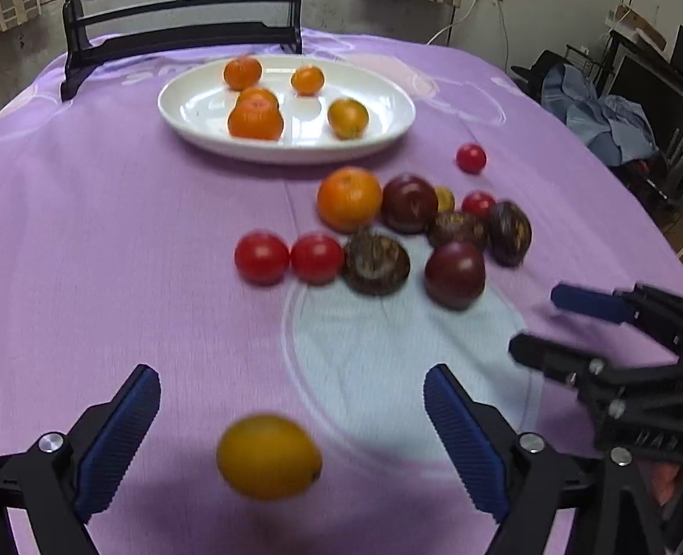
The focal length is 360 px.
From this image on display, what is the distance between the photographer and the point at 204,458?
0.447 ft

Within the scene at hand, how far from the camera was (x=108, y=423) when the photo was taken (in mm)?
71

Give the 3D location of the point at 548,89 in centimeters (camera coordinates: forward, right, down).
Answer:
(93.9, 72.7, -62.2)

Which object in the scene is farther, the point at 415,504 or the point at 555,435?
the point at 555,435

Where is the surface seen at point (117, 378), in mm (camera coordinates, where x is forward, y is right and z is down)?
(149, -111, 52)

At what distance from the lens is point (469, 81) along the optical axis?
0.501 m

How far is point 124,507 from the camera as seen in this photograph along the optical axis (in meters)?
0.111

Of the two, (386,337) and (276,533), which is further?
(386,337)

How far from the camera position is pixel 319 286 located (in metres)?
0.210

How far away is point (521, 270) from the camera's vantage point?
0.250m

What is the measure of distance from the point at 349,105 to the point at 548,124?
386mm

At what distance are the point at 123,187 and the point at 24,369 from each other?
0.526ft

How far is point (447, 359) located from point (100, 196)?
0.269 meters

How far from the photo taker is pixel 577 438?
0.168 m

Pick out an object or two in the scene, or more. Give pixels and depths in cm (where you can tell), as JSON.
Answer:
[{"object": "white plate", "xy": [388, 126]}, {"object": "yellow-orange fruit", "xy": [268, 456], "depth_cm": 11.3}]

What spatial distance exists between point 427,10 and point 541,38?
1.845 ft

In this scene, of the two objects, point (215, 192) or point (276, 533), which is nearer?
point (276, 533)

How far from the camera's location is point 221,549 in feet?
0.365
